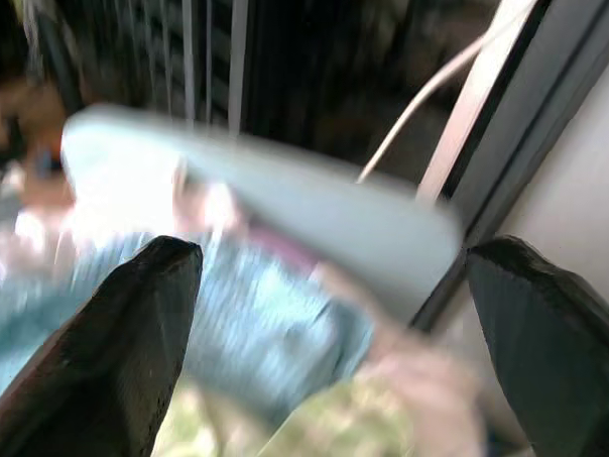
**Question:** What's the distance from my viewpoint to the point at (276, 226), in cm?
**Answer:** I'd say 37 cm.

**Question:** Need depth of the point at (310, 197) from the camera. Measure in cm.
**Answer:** I'd say 36 cm.

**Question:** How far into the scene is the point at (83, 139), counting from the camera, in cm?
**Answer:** I'd say 38 cm.

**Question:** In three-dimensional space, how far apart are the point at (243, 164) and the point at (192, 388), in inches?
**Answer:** It comes to 8 in.

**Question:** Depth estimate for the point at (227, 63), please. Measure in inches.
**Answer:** The depth is 45 in.

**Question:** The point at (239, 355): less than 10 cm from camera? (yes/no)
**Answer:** No.

